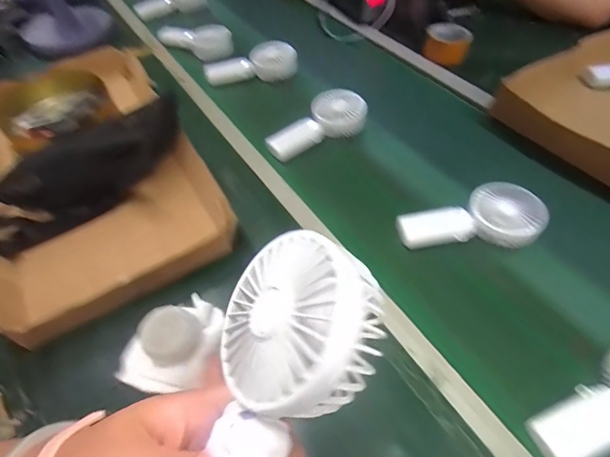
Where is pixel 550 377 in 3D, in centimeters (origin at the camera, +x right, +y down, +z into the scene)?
(28.5, 17.4, 45.6)

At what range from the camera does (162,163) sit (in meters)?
0.563

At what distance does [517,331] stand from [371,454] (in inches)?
9.65

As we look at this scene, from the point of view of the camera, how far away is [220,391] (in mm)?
206

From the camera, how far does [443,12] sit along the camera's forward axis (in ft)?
2.781

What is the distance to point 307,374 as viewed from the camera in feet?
0.518

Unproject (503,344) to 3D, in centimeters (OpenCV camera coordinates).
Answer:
(24.9, 14.6, 49.2)

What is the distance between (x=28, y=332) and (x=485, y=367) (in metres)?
0.534

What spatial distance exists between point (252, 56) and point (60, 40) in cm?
48.9

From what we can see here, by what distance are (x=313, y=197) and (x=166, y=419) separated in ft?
2.272

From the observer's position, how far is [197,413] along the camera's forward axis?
7.82 inches

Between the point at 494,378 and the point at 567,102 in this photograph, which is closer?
the point at 494,378

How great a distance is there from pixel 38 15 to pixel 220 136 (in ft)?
1.820

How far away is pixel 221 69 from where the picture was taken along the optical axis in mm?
766

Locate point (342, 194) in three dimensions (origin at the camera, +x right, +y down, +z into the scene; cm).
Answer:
(8.4, -7.8, 87.0)

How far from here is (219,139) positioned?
58.1 cm

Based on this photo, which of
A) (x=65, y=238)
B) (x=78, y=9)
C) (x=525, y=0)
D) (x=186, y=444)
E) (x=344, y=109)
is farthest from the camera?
(x=525, y=0)

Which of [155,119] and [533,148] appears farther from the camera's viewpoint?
[533,148]

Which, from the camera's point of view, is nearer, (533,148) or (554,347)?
(554,347)

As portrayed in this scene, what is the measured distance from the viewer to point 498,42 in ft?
3.229

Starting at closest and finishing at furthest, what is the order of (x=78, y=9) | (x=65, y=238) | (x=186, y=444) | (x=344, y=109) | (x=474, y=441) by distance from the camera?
(x=186, y=444), (x=474, y=441), (x=65, y=238), (x=344, y=109), (x=78, y=9)

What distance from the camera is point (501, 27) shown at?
966 mm

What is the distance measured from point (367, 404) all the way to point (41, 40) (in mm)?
1050
